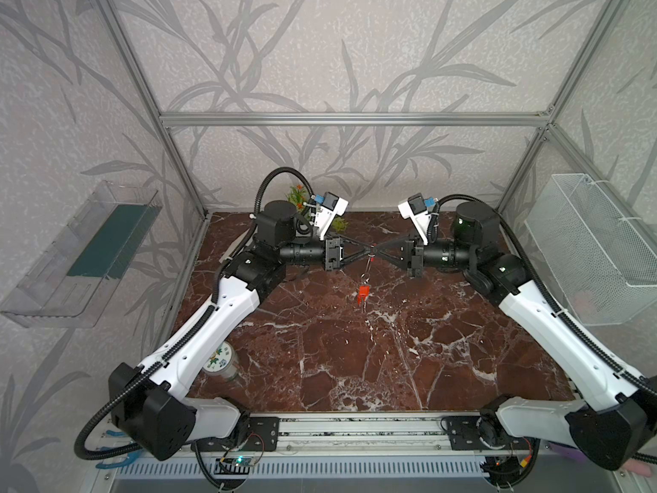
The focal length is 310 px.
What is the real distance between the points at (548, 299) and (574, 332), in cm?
5.5
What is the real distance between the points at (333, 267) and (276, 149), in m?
0.634
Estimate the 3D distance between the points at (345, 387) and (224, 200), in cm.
83.9
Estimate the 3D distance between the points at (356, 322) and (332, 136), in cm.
60.5
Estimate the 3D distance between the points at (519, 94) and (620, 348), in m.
0.735
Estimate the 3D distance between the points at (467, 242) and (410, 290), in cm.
49.5
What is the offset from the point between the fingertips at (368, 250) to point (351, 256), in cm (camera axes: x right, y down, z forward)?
-3.6, 1.3, -1.4
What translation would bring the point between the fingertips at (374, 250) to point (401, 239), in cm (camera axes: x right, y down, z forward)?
5.0, -2.2, -3.5
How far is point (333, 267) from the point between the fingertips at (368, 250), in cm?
8.7
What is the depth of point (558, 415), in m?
0.497
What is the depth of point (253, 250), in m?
0.574
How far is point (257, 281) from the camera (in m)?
0.511
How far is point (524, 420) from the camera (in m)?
0.584
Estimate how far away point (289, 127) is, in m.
1.018
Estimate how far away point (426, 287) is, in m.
1.027
